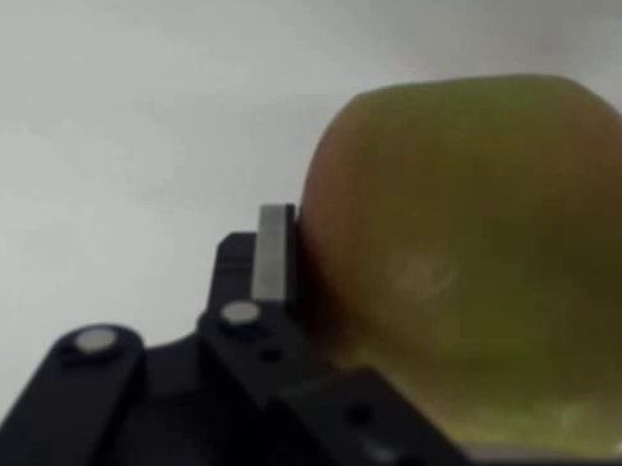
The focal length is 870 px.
sensor-to-fruit at (491, 185) distance = 134 millimeters
the spot at (423, 110) observed depth = 142 millimeters
the spot at (419, 368) distance from lens = 136 millimeters
the spot at (302, 159)–the fruit at (491, 185) distance = 91 millimeters
depth difference (the spot at (12, 110) farther than the spot at (437, 220)) = 96 millimeters
